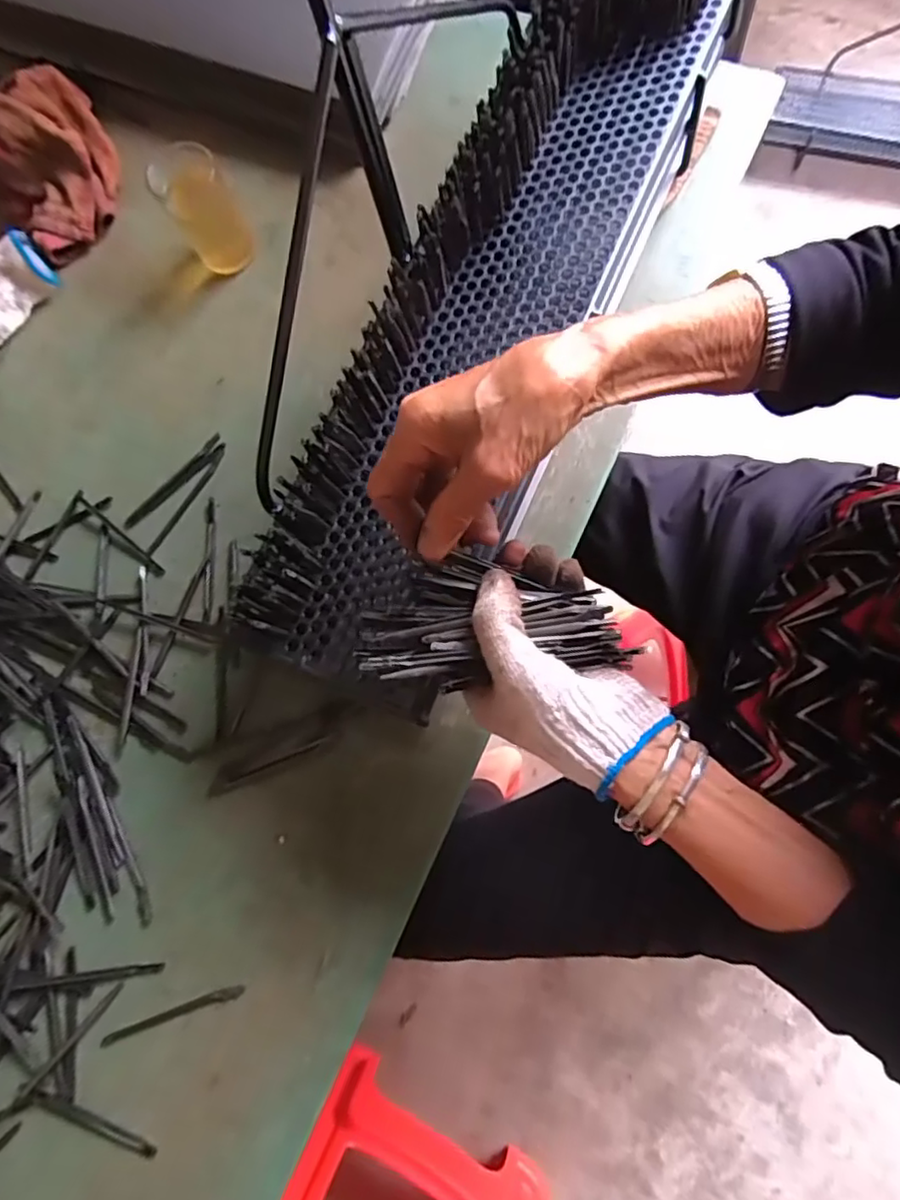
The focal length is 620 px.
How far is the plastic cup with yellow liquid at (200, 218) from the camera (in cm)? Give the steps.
Edges: (165, 148), (245, 268)
Real span: about 12.7 cm
Span in the image = sqrt((245 - 165)^2 + (268 - 148)^2) = 144 px
Distance = focal length * real span / span in the image = 620 * 12.7 / 144 = 54.7 cm
